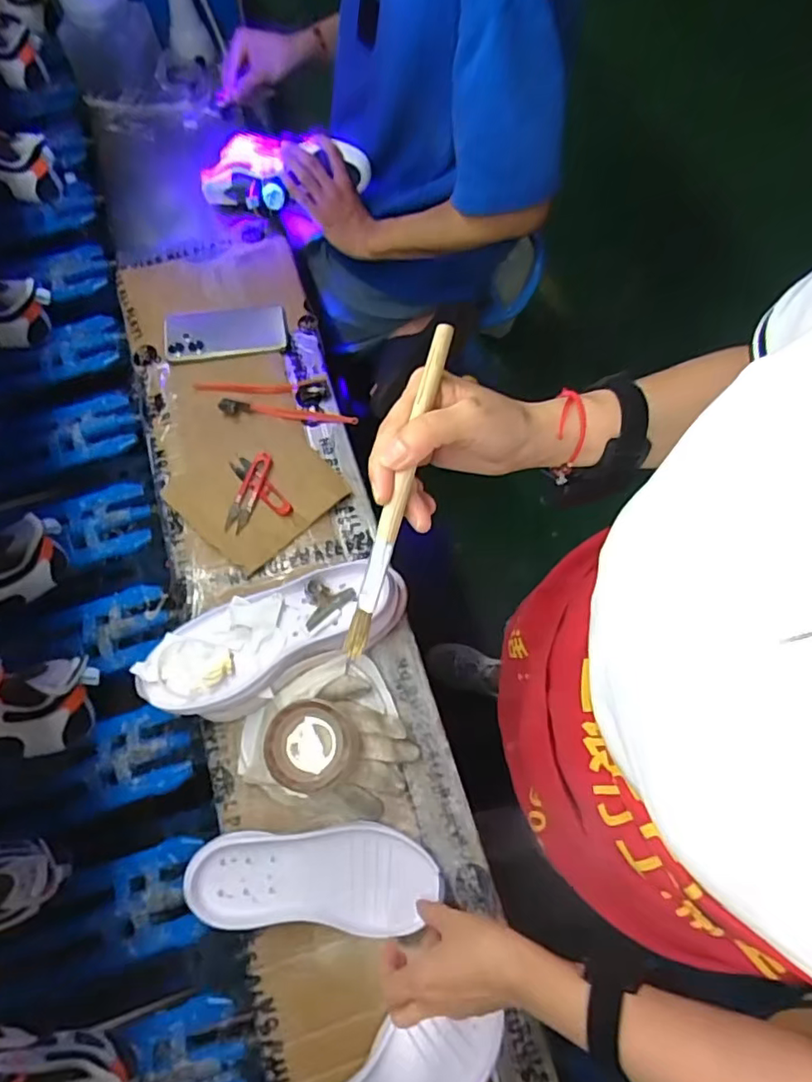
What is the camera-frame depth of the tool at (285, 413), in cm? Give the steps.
Edge pixels: (217, 404), (356, 424)
True span across the view ≈ 17.6 cm
Span in the image = √((356 − 217)² + (424 − 404)²) = 140 px
Focal length ≈ 570 px
Depth = focal length × true span / span in the image = 570 × 17.6 / 140 = 71.7 cm
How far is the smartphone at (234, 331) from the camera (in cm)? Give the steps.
Edge pixels: (164, 339), (287, 328)
True span across the view ≈ 16.4 cm
Span in the image = √((287 − 164)² + (339 − 328)²) = 123 px
Depth = focal length × true span / span in the image = 570 × 16.4 / 123 = 76.0 cm
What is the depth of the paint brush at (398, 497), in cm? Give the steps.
Edge pixels: (447, 323), (350, 662)
True span across the view ≈ 20.1 cm
Span in the image = √((447 − 350)² + (662 − 323)²) = 353 px
Depth = focal length × true span / span in the image = 570 × 20.1 / 353 = 32.5 cm
